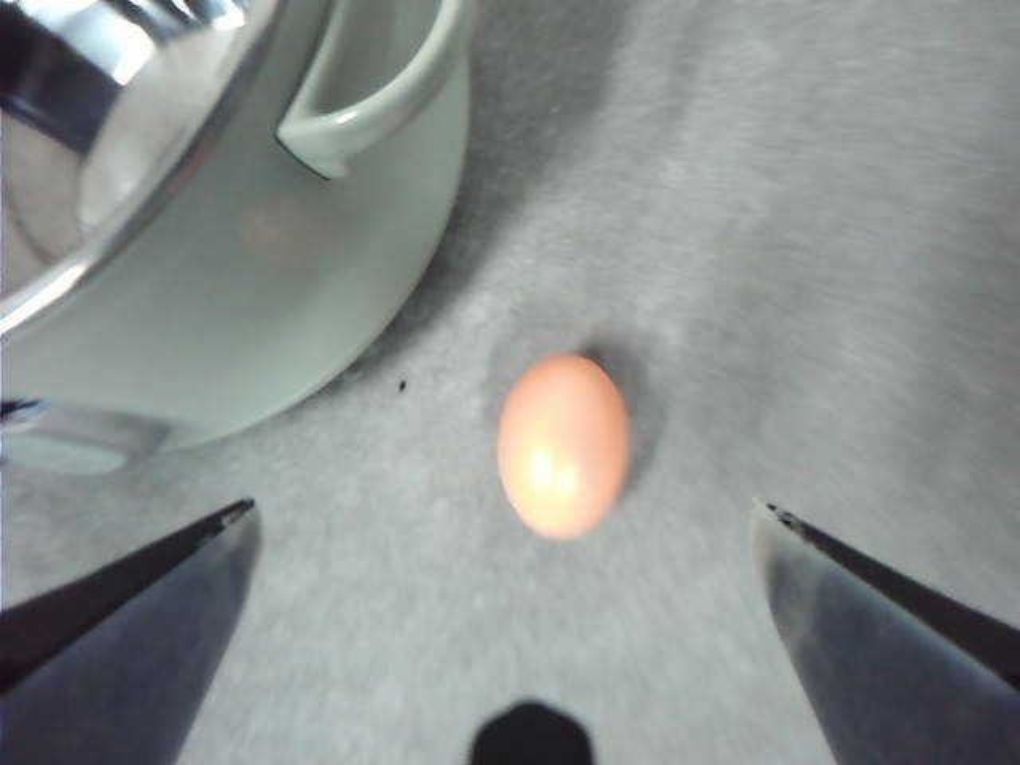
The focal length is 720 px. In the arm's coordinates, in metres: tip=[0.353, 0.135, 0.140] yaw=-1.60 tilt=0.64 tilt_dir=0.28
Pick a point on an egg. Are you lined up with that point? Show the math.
Egg: at (561, 443)
Where the gripper would land if lowered straight down: (589, 532)
Error right in the image ≈ -0.007 m
Error up in the image ≈ 0.027 m
Image right, in the arm's axes = (cos(yaw), sin(yaw)) = (cos(-1.60), sin(-1.60)) = (-0.029, -1.000)
Image up, in the arm's axes = (-sin(yaw), cos(yaw)) = (1.000, -0.029)
Move = error right × image right + error up × image up = -0.007 × (-0.029, -1.000) + 0.027 × (1.000, -0.029) = (0.027, 0.006) m
Goal = tip + move = (0.353, 0.135) + (0.027, 0.006) = (0.380, 0.141) m
Distance to move = √(0.027² + 0.006²) = 0.028 m
Lined up (within 0.02 m)? 0.028 ≥ 0.02, so no
